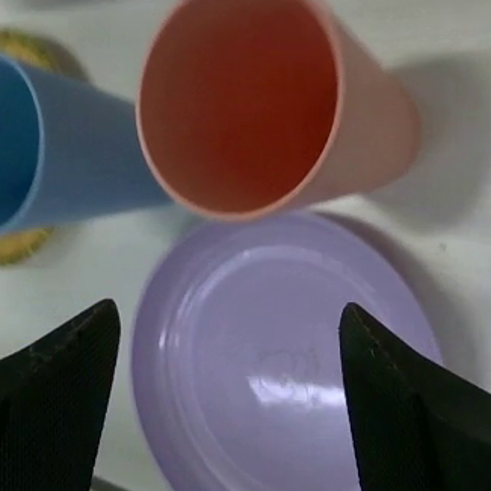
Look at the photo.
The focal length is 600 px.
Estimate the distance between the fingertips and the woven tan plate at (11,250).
344 millimeters
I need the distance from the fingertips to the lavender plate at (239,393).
227 millimeters
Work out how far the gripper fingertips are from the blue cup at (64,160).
156 millimeters
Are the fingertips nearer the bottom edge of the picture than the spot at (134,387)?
no
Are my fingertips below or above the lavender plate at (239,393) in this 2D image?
above
